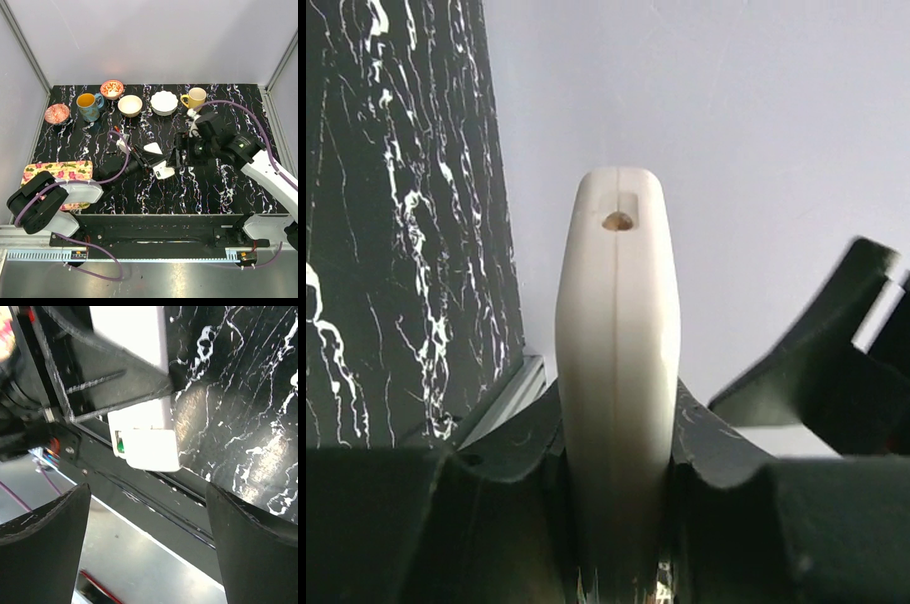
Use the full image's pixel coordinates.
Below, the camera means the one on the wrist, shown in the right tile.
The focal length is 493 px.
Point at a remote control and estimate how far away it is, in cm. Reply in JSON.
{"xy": [616, 365], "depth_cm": 6.5}
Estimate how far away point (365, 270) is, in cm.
33.0
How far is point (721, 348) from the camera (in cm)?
74.3
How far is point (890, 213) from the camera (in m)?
0.677
